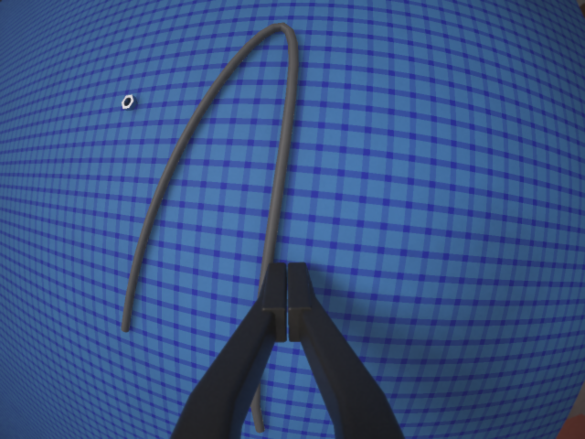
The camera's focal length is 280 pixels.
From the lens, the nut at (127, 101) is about 156 mm away.
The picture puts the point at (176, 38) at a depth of 155 mm.
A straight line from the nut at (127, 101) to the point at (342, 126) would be 143 mm long.
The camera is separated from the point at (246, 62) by 148 mm.
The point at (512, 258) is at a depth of 128 mm.
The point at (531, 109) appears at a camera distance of 124 mm.
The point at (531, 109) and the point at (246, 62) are 185 mm apart.
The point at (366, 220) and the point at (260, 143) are 69 mm apart.
